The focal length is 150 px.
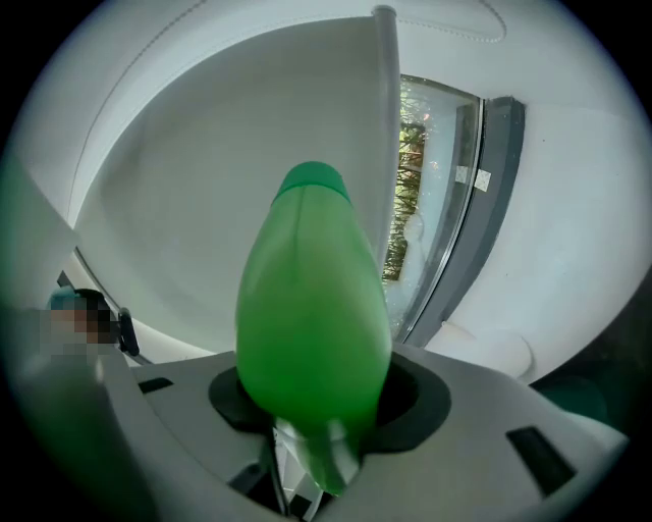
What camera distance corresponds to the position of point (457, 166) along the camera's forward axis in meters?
0.32

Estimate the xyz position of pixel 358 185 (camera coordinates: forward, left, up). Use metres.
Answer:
(0.193, -0.042, 0.103)

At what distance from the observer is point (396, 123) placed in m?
0.15

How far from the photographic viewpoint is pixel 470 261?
34.8 centimetres

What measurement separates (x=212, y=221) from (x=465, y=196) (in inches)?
23.86

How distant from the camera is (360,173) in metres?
0.18

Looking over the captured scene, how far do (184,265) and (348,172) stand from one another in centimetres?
39.1

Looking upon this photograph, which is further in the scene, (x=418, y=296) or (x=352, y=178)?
(x=418, y=296)

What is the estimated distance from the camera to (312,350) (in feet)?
0.17

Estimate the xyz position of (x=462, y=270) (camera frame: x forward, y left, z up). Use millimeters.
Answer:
(379, -409, -29)

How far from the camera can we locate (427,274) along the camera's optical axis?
556mm

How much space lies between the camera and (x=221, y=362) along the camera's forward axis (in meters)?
0.06

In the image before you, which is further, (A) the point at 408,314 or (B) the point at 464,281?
(A) the point at 408,314

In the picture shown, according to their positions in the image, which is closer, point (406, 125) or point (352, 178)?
point (352, 178)

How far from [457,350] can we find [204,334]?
1.02 meters

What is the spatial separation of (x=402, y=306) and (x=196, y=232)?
858 millimetres

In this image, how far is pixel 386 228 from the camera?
0.22 m
